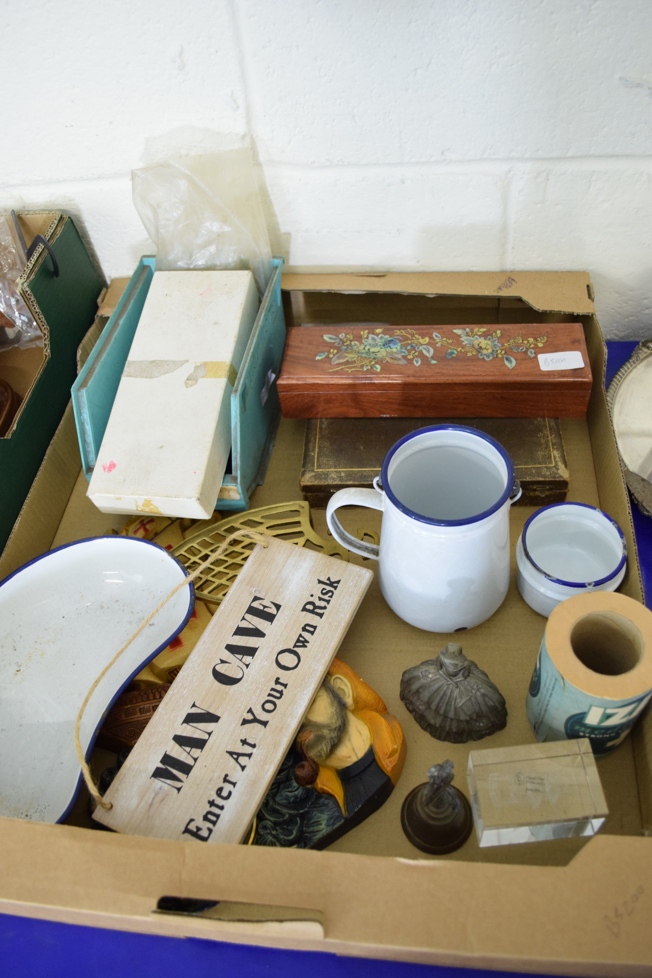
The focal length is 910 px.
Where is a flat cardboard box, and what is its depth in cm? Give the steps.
Position in the image: (176, 396)
Edge pixels: (143, 511), (213, 271)
Size in the image = sqrt((213 - 143)^2 + (511 - 271)^2) = 250 px
Real size: about 22.3 cm
Distance from the camera = focal length * real size / size in the image = 910 * 22.3 / 250 = 81.2 cm
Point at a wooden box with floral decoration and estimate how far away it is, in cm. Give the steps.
Position in the image: (436, 373)
Edge pixels: (281, 373), (588, 370)
Size in the image = sqrt((588 - 281)^2 + (373 - 370)^2) = 307 px
Real size: about 28.5 cm
Distance from the camera = focal length * real size / size in the image = 910 * 28.5 / 307 = 84.5 cm
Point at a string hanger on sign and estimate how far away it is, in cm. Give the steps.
Position in the image: (143, 624)
Edge pixels: (78, 759), (237, 530)
Size in the image = sqrt((237 - 78)^2 + (759 - 530)^2) = 279 px
Real size: about 23.9 cm
Distance from the camera = focal length * real size / size in the image = 910 * 23.9 / 279 = 78.0 cm
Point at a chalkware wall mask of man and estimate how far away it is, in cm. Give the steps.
Position in the image: (333, 767)
Edge pixels: (290, 845), (374, 692)
Size in the image = sqrt((374 - 290)^2 + (845 - 692)^2) = 175 px
Real size: about 13.3 cm
Distance from the camera = focal length * real size / size in the image = 910 * 13.3 / 175 = 69.2 cm
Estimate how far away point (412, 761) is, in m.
0.72
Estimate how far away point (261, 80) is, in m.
0.81
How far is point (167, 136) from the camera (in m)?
0.87
